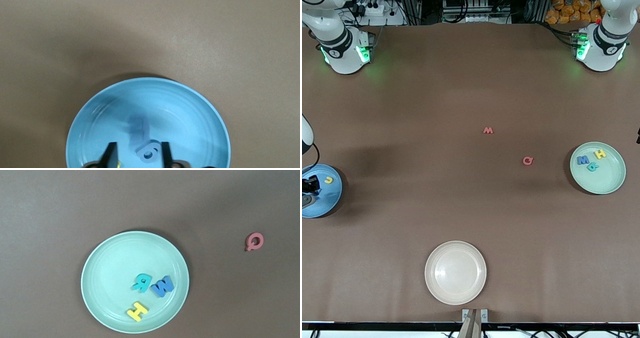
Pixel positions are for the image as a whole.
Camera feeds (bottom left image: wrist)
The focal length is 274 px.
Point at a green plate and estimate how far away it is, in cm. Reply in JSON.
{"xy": [96, 288], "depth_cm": 51.6}
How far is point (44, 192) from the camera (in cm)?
46.5
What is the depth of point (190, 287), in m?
0.55
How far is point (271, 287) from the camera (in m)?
0.57
